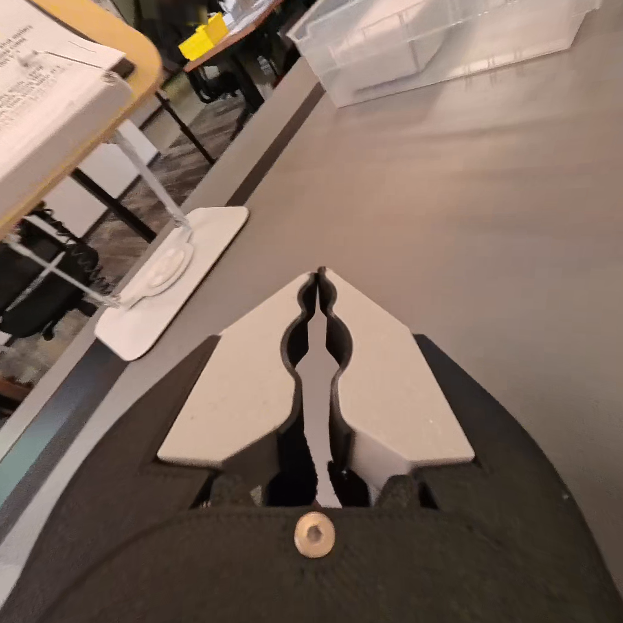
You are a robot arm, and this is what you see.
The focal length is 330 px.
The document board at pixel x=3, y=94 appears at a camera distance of 30.0 cm.
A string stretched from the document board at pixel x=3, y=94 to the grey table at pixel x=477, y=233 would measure 42.5 cm.
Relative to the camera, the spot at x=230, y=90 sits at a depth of 269.3 cm.
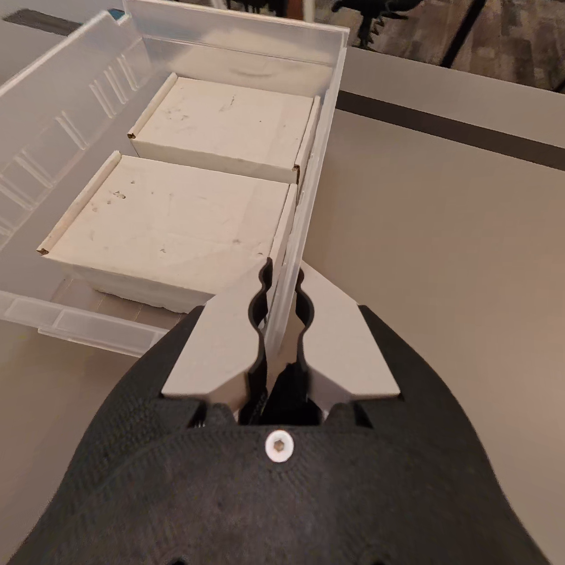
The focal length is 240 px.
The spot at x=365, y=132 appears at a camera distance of 31.2 cm.
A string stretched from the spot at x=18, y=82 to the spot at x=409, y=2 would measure 168.3 cm.
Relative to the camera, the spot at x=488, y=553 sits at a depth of 3.7 cm.
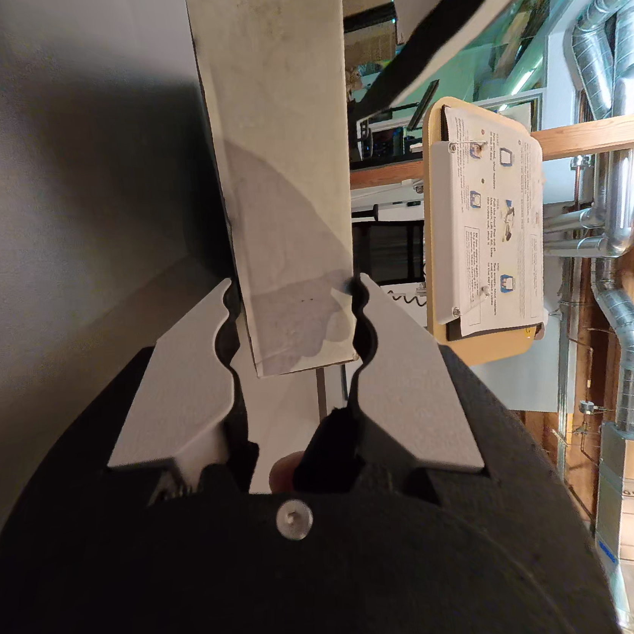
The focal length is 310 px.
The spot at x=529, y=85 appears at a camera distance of 369.2 cm.
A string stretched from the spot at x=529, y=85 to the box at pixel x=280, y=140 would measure 511.1 cm.
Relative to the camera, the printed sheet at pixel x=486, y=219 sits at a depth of 42.7 cm.
